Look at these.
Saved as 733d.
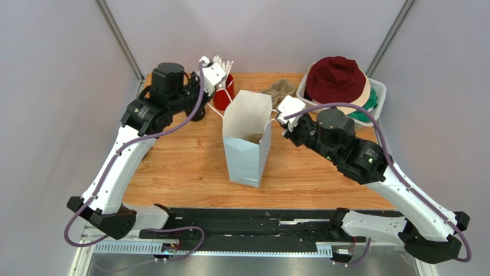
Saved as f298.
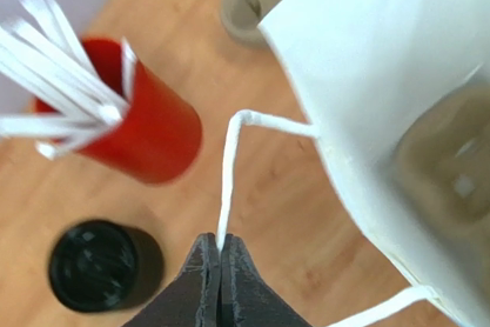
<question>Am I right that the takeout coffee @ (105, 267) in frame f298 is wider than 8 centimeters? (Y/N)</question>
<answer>Y</answer>
